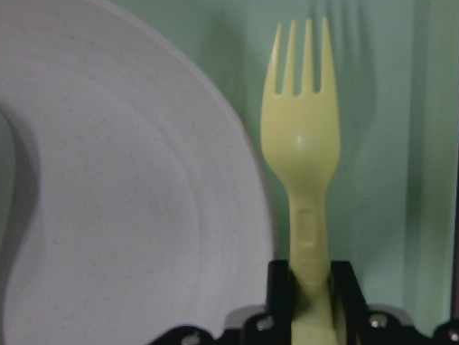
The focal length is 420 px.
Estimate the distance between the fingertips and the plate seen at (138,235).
71 millimeters.
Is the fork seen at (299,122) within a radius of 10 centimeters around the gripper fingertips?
Yes.
